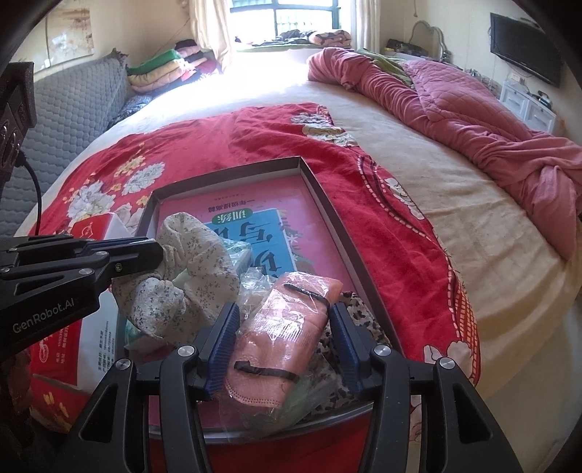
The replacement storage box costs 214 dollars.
Q: distance between the surface at (222,140) and the spot at pixel (359,317)? [mm] Tell me briefly. -> ~441 mm
Check: the spot at pixel (359,317) nearer than 90 mm to camera? (yes/no) -> no
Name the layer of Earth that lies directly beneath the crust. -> The mantle.
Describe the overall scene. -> A robot gripper reaches over an open box of soft and wrapped items resting on a red floral cloth on a bed. Behind it are a bunched pink cover, a stack of folded fabrics and a bright window.
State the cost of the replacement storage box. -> The replacement storage box costs 214 dollars.
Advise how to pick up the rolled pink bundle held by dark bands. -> Grip gently around its middle.
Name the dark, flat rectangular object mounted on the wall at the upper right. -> A television.
Depth to the spot at pixel (291,320), please. [mm] Tell me briefly. -> Looks like 113 mm.
